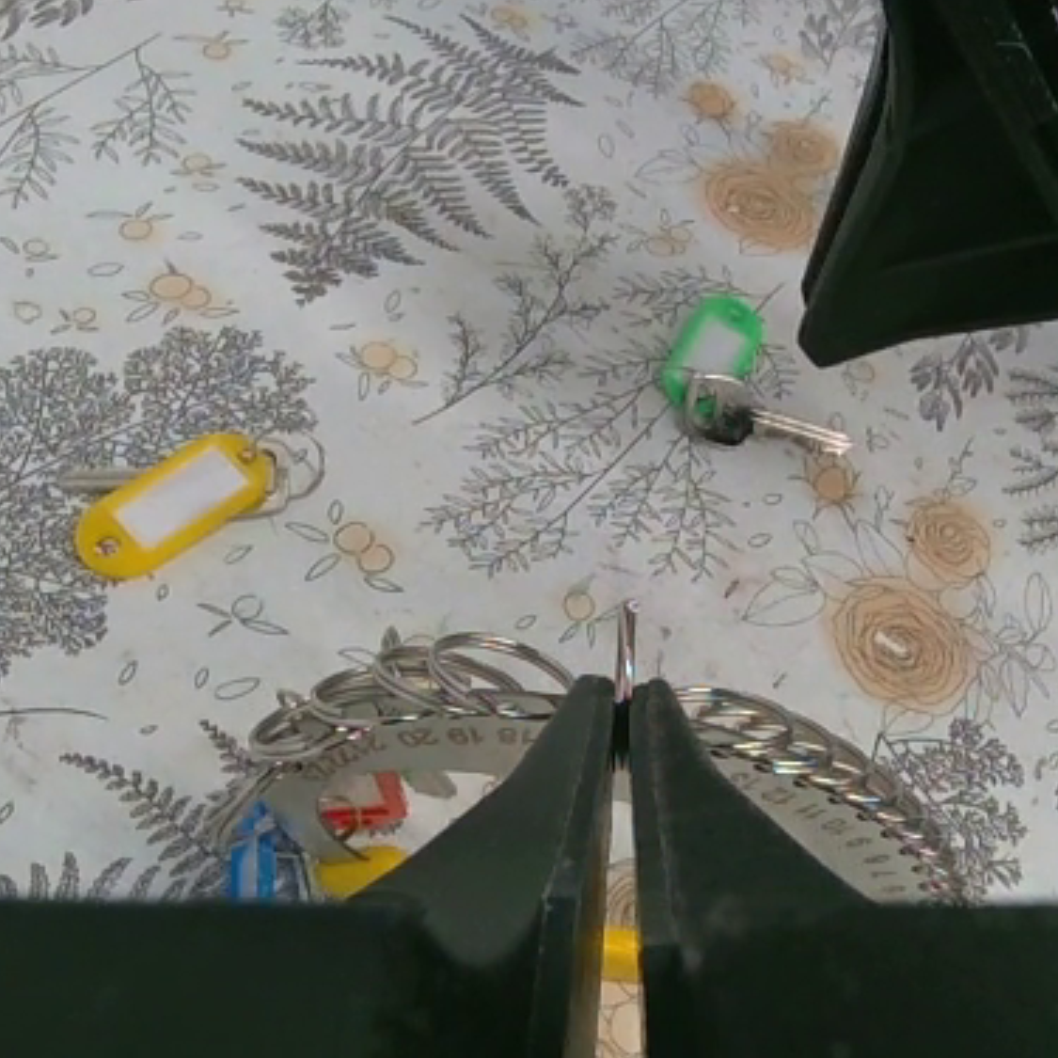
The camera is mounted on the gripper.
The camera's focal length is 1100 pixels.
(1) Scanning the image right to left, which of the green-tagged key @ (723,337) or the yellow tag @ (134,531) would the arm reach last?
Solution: the yellow tag
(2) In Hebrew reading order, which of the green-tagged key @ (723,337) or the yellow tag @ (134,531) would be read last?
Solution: the yellow tag
